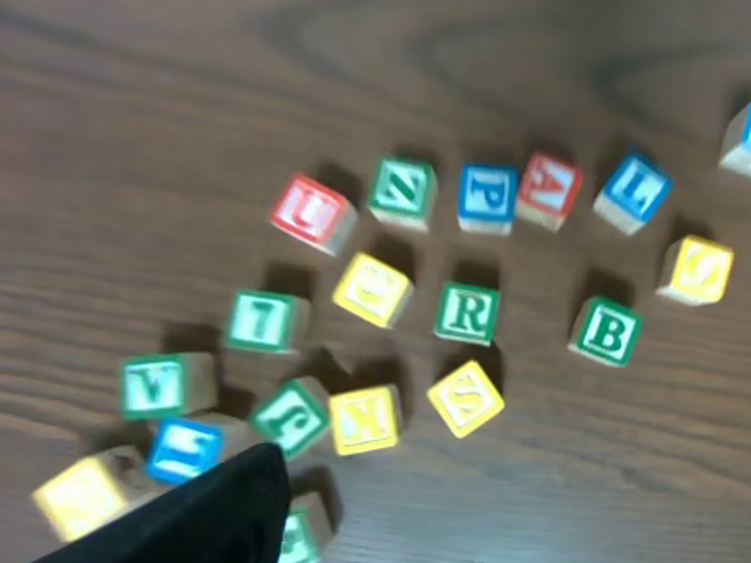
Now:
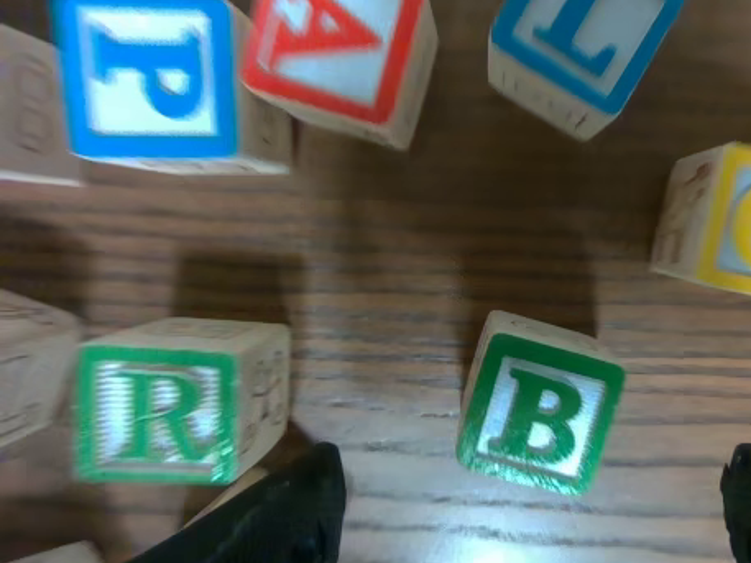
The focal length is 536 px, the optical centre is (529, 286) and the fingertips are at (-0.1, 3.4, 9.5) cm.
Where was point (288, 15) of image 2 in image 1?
[535, 179]
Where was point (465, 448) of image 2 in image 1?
[579, 342]
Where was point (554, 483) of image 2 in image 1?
[611, 361]
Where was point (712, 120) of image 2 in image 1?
[684, 230]
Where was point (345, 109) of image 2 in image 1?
[550, 211]
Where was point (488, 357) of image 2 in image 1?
[591, 306]
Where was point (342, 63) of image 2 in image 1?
[551, 195]
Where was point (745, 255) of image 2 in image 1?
[692, 280]
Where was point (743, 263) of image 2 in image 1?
[691, 283]
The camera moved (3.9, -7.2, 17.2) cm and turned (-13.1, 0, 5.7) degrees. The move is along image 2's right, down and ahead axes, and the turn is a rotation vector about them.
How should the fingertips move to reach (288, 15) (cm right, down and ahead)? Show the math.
In image 1: (535, 179)
Lens distortion: small
Corrected for the turn = (535, 179) rotated by (13.1, 0, -5.7) degrees = (518, 43)
Disparity in x = 518 − 288 = 230 px
Pixels from centre = 518 − 529 = -11 px
Depth = (focal length × move right − pixels from centre × move ahead) ÷ disparity = (536 × 3.9 − (-11) × 17.2) ÷ 230 = (2090.4 − (-189.2)) ÷ 230 = 2279.6 ÷ 230 = 9.9 cm
Right of the camera = (x − centre x) × depth ÷ focal length = (288 − 529) × 9.9 ÷ 536 = -4.5 cm
Down from the camera = (y − centre y) × depth ÷ focal length = (15 − 286) × 9.9 ÷ 536 = -5.0 cm
Offset = (right, down, depth) − fingertips = (-4.5, -5.0, 9.9) − (-0.1, 3.4, 9.5) = (-4.4, -8.4, 0.4) cm
Between the fingers? no
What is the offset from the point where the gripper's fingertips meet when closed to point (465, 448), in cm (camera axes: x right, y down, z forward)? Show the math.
In image 1: (579, 342)
Lens distortion: small
Corrected for the turn = (579, 342) rotated by (13.1, 0, -5.7) degrees = (578, 214)
Disparity in y = 214 − 448 = -234 px
Pixels from centre = 214 − 286 = -72 px
Depth = (focal length × move down − pixels from centre × move ahead) ÷ disparity = (536 × (-7.2) − (-72) × 17.2) ÷ (-234) = (-3859.2 − (-1238.4)) ÷ (-234) = -2620.8 ÷ (-234) = 11.2 cm
Right of the camera = (x − centre x) × depth ÷ focal length = (465 − 529) × 11.2 ÷ 536 = -1.3 cm
Down from the camera = (y − centre y) × depth ÷ focal length = (448 − 286) × 11.2 ÷ 536 = 3.4 cm
Offset = (right, down, depth) − fingertips = (-1.3, 3.4, 11.2) − (-0.1, 3.4, 9.5) = (-1.2, 0.0, 1.7) cm
Between the fingers? maybe
